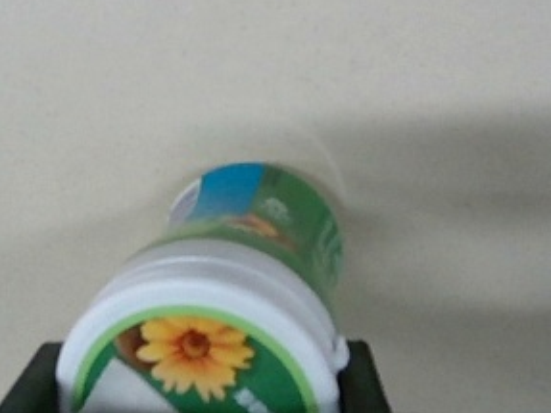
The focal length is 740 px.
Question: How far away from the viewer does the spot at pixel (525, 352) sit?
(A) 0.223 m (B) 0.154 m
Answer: (A)

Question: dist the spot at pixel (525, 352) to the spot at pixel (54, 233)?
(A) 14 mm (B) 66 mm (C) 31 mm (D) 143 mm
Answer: (D)

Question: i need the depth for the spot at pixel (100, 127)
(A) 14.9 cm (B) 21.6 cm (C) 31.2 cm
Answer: (B)

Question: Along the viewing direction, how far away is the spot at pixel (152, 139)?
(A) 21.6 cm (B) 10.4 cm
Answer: (A)

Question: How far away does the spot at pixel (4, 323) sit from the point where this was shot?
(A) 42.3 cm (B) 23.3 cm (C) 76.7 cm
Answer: (B)

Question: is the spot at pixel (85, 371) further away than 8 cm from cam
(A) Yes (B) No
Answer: (A)

